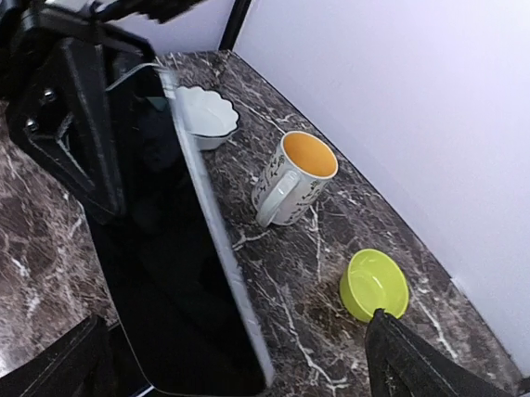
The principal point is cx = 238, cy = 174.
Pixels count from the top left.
**Question:** Please provide the camera-relative position of the white mug as an (x, y, z) triple in centimetres, using the convention x right, y up, z forward.
**Answer:** (8.3, -0.8, 39.6)

